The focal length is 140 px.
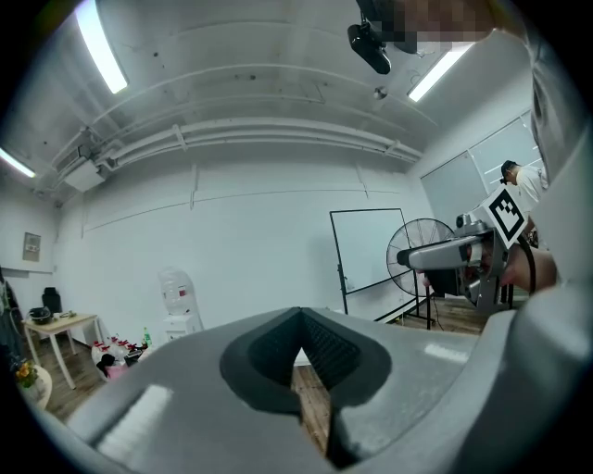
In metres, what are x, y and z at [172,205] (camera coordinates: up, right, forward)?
(0.402, -1.562, 1.378)

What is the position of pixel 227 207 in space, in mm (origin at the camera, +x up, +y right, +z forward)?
(359, -834, 1532)

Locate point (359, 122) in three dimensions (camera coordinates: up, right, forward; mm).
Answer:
(1908, 1022, 1800)

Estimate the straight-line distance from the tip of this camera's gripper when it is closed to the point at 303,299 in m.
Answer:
1.556

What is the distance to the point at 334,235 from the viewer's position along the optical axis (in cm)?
141.1

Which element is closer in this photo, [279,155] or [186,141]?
[186,141]

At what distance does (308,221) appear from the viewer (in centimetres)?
170.8

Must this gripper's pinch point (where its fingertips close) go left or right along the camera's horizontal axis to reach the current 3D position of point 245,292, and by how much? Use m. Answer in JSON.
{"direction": "left", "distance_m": 0.582}

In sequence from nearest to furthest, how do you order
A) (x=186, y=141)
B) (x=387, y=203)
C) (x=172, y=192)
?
(x=186, y=141)
(x=172, y=192)
(x=387, y=203)

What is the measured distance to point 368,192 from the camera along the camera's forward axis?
6.588 feet

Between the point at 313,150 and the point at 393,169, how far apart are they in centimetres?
169.0

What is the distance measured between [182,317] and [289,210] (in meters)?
1.650

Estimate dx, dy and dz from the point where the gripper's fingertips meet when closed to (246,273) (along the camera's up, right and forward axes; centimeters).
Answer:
(-33.6, -56.5, 133.9)

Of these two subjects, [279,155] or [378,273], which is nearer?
[378,273]

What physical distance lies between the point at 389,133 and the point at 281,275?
120.70 inches

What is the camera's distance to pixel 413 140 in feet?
6.487

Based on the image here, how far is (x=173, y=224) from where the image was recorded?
1348 mm

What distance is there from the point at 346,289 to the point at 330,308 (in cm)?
43.5

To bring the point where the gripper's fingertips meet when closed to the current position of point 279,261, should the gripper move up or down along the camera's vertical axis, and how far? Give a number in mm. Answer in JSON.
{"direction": "down", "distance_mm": 212}

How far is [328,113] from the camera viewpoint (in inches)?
64.77

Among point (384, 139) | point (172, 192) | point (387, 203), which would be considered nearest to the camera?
point (172, 192)

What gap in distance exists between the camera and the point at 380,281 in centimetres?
140.4

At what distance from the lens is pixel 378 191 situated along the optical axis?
2069 mm

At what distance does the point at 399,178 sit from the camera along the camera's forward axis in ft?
7.542

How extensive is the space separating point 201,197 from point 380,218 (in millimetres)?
2226

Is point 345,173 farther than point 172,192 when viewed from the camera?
Yes

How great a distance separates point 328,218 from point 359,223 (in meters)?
0.416
